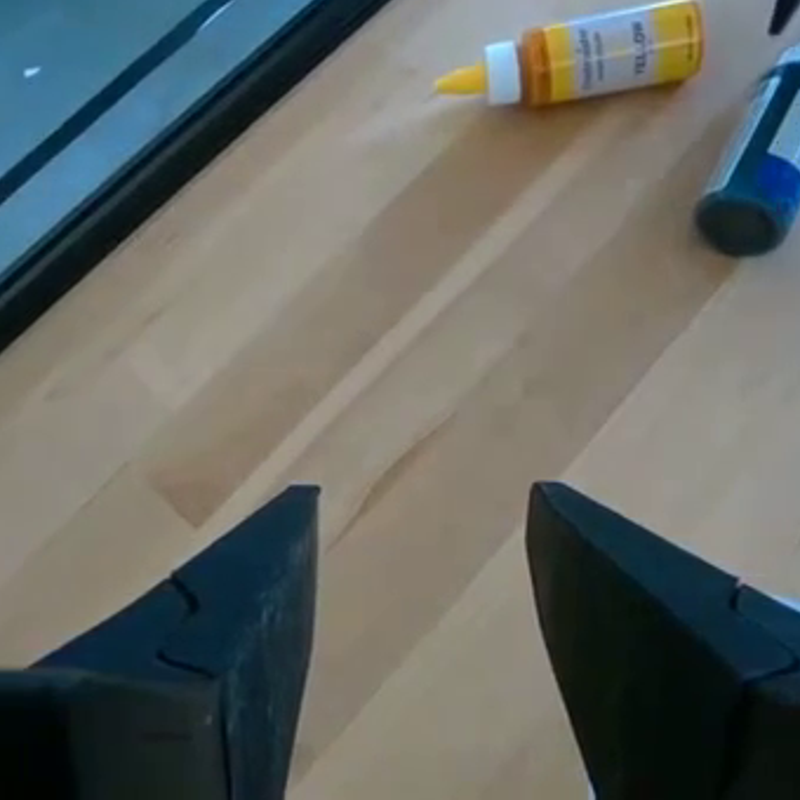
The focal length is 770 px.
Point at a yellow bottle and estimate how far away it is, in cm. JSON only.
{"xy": [631, 48], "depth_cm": 34.0}
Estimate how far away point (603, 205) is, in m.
0.34
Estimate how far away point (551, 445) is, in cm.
29.0
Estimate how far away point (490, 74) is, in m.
0.35
